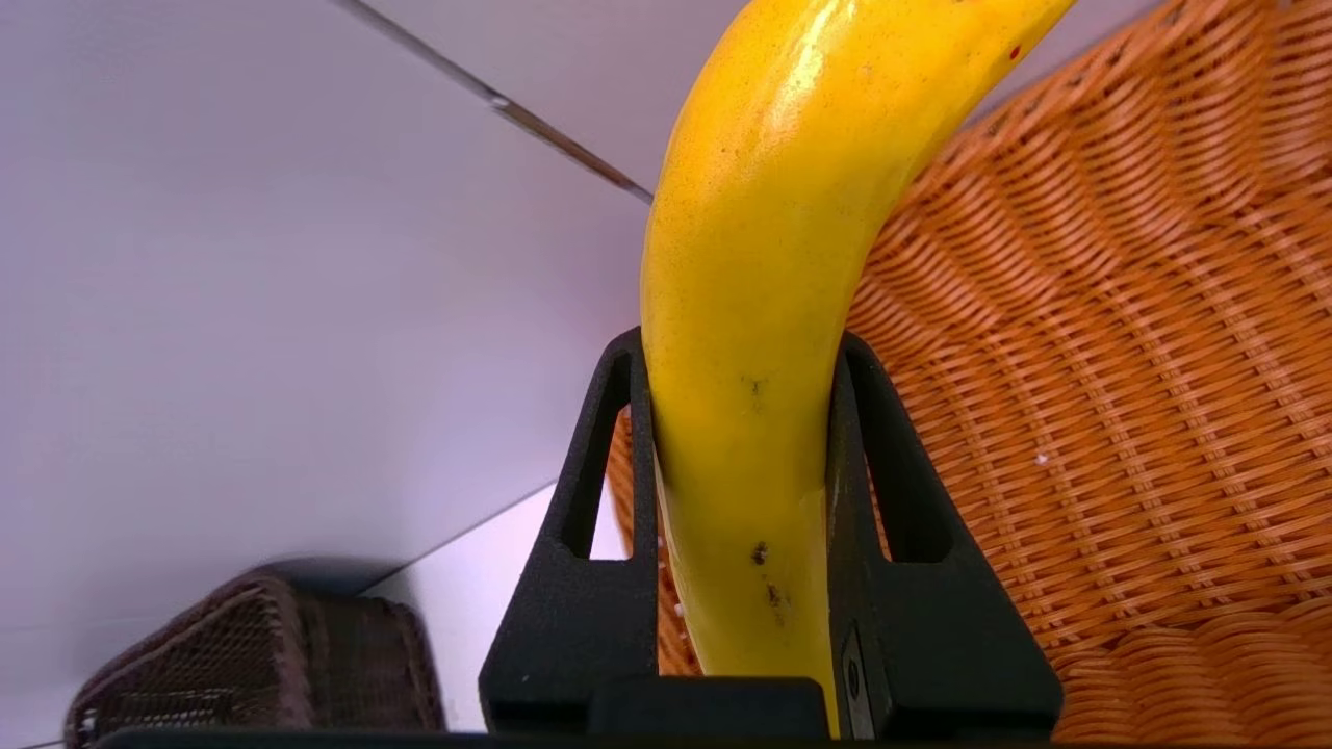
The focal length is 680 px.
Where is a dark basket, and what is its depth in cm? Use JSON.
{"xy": [284, 656], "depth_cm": 33.9}
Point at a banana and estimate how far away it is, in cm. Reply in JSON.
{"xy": [839, 84], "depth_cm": 7.9}
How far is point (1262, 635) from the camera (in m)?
0.200
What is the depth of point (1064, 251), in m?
0.245
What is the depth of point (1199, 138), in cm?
21.5
